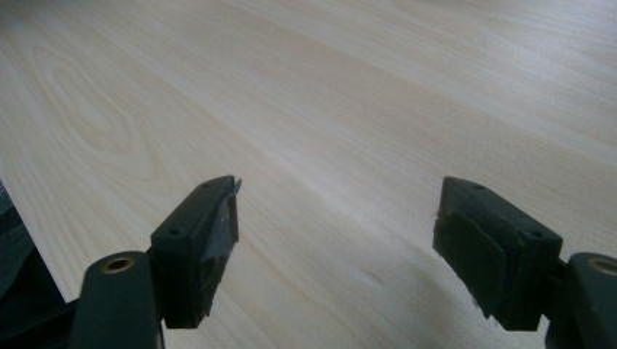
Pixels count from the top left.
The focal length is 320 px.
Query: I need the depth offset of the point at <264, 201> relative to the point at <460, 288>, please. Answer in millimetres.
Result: 32 millimetres
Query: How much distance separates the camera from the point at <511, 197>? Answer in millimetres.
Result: 133 millimetres
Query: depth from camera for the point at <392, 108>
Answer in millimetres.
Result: 167 millimetres
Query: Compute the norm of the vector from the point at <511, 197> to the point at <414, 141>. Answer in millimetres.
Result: 48 millimetres
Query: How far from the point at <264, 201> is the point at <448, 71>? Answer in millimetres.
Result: 122 millimetres
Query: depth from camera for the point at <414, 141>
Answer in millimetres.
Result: 154 millimetres
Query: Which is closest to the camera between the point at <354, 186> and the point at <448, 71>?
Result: The point at <354, 186>
